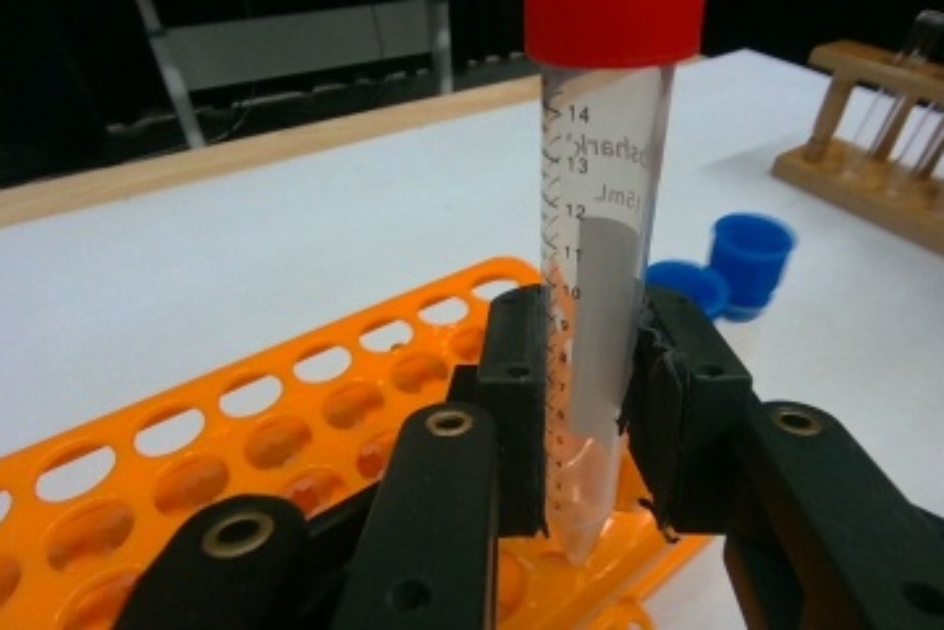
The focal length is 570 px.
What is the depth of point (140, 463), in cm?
15.0
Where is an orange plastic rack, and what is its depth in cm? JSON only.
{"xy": [279, 426], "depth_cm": 16.3}
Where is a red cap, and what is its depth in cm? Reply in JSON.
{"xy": [586, 32], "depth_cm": 5.5}
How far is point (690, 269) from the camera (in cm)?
11.1
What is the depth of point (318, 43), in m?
1.586
